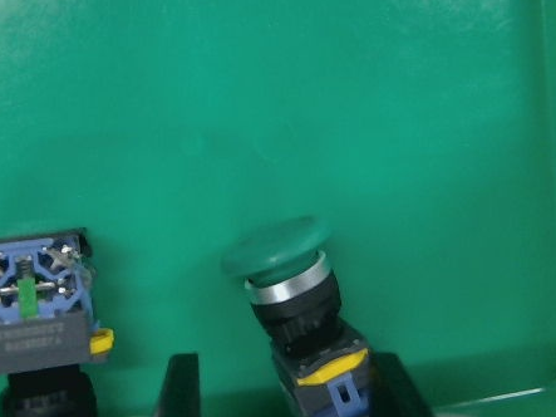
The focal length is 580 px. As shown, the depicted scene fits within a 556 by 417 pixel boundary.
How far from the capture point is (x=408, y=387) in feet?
0.468

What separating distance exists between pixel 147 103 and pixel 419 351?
13.7 cm

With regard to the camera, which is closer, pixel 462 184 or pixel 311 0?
pixel 311 0

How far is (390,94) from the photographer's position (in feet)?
0.704

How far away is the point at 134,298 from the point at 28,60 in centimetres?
8.8

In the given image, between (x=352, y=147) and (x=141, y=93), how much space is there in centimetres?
7.8

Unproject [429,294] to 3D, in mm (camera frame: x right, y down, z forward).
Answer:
(57, 32, 226)

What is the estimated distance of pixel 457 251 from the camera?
0.745ft

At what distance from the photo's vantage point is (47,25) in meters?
0.186

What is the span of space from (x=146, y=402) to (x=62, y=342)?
0.050m

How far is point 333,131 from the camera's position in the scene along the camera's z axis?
0.694 ft

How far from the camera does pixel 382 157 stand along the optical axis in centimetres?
21.7

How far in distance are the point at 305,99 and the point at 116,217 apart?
0.258ft

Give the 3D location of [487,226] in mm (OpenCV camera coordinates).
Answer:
(81, 7, 229)

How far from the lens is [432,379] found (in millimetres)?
230

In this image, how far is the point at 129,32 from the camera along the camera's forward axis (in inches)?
7.56

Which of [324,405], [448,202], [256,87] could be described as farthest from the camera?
[448,202]

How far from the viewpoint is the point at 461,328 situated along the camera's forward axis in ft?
0.757

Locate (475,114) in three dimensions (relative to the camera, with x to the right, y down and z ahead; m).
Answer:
(0.075, -0.036, 0.223)

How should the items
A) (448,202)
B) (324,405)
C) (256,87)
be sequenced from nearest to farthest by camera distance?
(324,405), (256,87), (448,202)

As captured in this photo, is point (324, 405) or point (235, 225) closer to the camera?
point (324, 405)

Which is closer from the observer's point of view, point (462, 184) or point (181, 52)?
point (181, 52)

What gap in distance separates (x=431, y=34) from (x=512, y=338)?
0.122 metres
